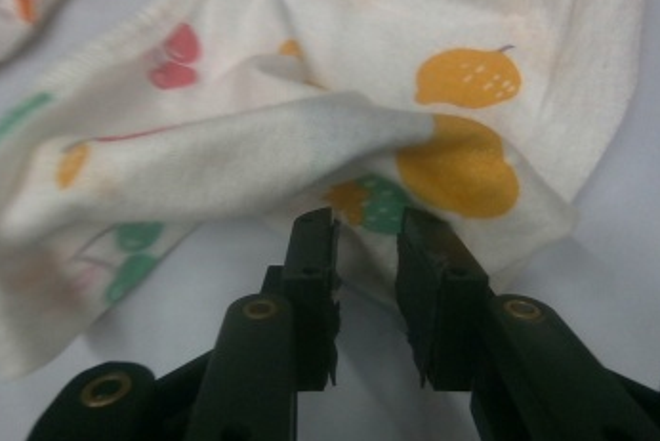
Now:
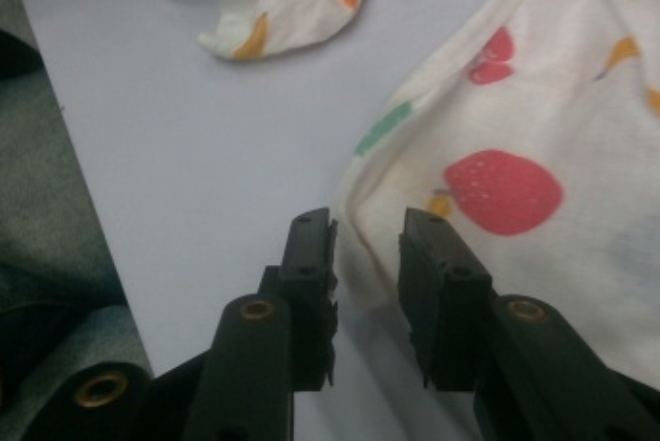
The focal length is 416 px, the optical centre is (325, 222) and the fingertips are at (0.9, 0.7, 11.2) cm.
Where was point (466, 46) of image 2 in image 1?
[135, 39]
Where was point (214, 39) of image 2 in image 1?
out of view
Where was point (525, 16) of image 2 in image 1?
[210, 14]
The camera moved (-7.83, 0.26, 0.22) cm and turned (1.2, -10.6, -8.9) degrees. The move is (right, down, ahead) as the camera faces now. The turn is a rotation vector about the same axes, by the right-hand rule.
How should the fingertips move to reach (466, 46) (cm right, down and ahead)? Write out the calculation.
In image 1: (135, 39)
Lens distortion: small
Without the rotation = (135, 39) rotated by (-1.2, 10.6, 8.9) degrees = (250, 40)
Shift in x = 250 - 466 = -216 px
Pixels from centre = 250 - 325 = -75 px
Depth = (focal length * move right - pixels from centre * move ahead) / shift = (416 * (-7.83) - (-75) * 0.22) / (-216) = (-3257.28 - (-16.5)) / (-216) = -3240.78 / (-216) = 15.0 cm
Right of the camera = (x - centre x) * depth / focal length = (466 - 325) * 15.0 / 416 = 5.1 cm
Down from the camera = (y - centre y) * depth / focal length = (46 - 222) * 15.0 / 416 = -6.3 cm
Offset = (right, down, depth) - fingertips = (5.1, -6.3, 15.0) - (0.9, 0.7, 11.2) = (4.2, -7.0, 3.8) cm
Is that point where the fingertips would close? no
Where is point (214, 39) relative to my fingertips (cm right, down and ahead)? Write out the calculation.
In image 1: out of view, so can't triangulate
Estimated depth: about 16.8 cm
Right of the camera = (x - centre x) * depth / focal length = (214 - 325) * 16.8 / 416 = -4.5 cm
Down from the camera = (y - centre y) * depth / focal length = (39 - 222) * 16.8 / 416 = -7.4 cm
Offset = (right, down, depth) - fingertips = (-4.5, -7.4, 16.8) - (0.9, 0.7, 11.2) = (-5.4, -8.1, 5.6) cm
Is that point where the fingertips would close? no
